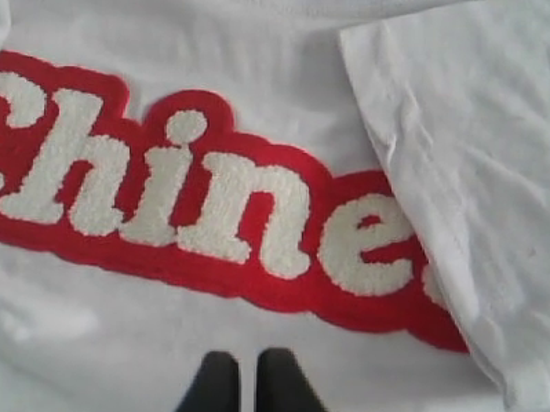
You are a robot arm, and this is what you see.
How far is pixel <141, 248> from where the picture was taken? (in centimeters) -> 25.3 centimeters.
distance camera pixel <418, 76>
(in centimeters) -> 27.6 centimeters.
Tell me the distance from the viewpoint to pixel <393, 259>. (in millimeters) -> 246 millimeters.
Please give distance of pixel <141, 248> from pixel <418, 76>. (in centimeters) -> 12.9 centimeters.
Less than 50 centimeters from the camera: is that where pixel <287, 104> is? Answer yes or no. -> Yes.
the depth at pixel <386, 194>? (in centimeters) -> 26.0 centimeters.
